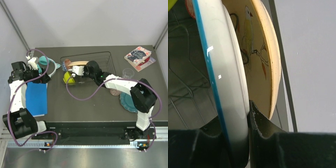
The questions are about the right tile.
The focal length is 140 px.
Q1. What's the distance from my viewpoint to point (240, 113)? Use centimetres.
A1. 7.7

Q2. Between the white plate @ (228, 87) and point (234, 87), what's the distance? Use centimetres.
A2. 0.4

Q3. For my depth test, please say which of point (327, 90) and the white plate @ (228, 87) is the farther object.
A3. point (327, 90)

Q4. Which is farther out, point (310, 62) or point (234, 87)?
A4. point (310, 62)

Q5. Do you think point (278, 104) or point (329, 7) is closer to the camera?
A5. point (329, 7)

